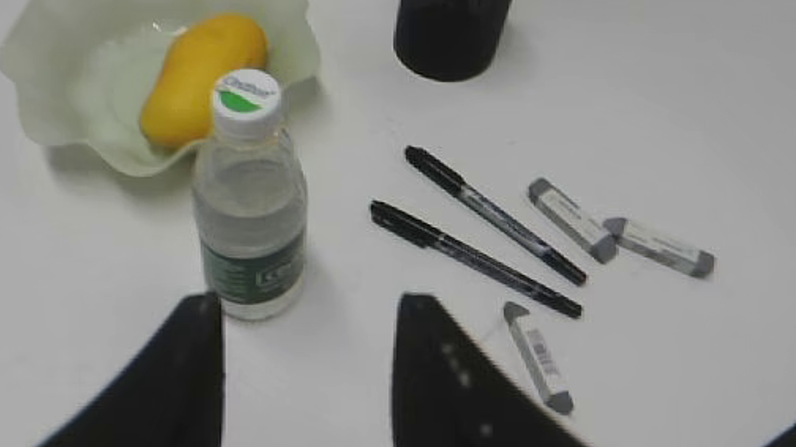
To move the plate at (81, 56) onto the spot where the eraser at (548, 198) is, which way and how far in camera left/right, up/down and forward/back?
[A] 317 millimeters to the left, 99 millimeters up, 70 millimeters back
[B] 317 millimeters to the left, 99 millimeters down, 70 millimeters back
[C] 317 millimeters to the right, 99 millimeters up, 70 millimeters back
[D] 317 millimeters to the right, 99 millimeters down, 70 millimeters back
D
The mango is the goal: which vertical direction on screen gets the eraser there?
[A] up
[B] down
A
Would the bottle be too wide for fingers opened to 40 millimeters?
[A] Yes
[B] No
A
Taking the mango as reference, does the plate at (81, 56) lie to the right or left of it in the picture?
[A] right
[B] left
B
